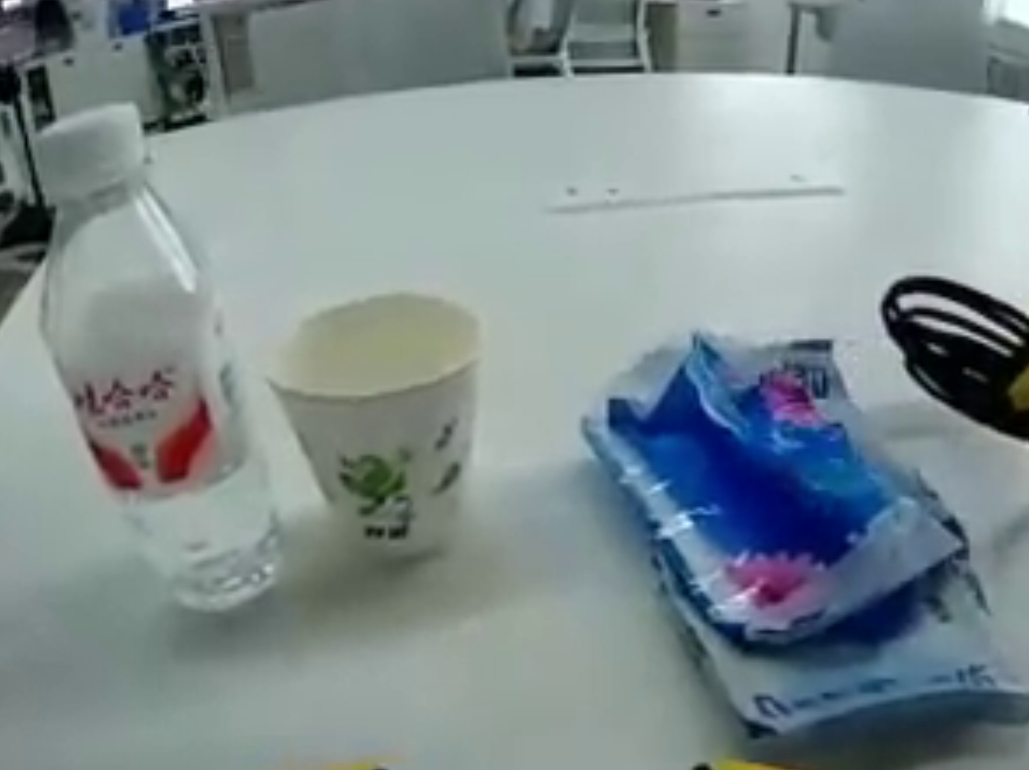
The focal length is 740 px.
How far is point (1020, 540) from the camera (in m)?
0.273
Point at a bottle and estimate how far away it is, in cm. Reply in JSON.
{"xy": [159, 372], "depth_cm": 19.2}
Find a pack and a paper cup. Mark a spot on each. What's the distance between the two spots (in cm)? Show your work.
Pack: at (806, 530), depth: about 24.4 cm
Paper cup: at (383, 421), depth: about 22.9 cm
Gap across the image: about 14.6 cm
Depth gap = 24.4 - 22.9 = 1.5 cm
Distance = sqrt(gap across the image^2 + depth gap^2) = sqrt(14.6^2 + 1.5^2) = 14.7 cm
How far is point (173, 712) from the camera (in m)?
0.218
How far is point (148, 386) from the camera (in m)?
0.192
